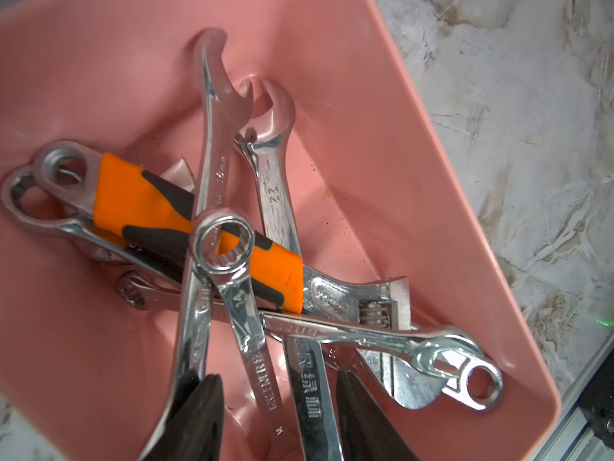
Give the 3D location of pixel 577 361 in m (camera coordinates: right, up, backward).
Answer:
(0.264, -0.121, -0.278)

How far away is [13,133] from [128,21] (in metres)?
0.055

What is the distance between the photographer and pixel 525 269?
0.816ft

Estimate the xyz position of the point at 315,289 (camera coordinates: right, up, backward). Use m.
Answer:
(0.003, -0.024, -0.113)

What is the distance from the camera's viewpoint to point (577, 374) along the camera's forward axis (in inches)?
10.97

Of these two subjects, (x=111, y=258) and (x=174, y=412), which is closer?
(x=174, y=412)

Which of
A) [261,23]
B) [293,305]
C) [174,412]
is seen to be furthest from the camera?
[261,23]

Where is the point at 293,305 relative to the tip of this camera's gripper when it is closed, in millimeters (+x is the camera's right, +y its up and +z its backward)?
(4, 25, -9)

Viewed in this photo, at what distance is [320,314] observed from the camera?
0.112m

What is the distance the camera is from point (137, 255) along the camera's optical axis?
9.7cm

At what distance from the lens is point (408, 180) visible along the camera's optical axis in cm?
12.3

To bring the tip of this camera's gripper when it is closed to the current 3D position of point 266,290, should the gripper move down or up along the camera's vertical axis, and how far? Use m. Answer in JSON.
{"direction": "up", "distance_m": 0.032}

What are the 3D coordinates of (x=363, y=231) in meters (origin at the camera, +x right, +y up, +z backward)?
(0.036, -0.001, -0.176)

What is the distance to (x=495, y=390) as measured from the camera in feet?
0.430

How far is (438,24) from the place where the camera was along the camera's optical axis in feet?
0.680

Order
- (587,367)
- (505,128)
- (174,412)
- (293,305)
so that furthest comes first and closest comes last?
(587,367)
(505,128)
(293,305)
(174,412)

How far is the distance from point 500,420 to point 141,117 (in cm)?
21.7

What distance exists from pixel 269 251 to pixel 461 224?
8.0cm

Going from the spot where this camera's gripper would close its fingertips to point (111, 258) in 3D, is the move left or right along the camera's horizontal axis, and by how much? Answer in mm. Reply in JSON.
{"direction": "left", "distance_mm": 76}

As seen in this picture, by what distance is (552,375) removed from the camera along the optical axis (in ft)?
0.875

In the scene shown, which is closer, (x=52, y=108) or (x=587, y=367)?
(x=52, y=108)

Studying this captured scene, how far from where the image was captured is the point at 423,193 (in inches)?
4.76

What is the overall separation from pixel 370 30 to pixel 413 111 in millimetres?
31

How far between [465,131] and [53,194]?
0.859ft

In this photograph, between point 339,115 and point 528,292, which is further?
point 528,292

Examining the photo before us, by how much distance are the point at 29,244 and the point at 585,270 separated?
41.9cm

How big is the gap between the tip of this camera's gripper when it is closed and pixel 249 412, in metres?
0.091
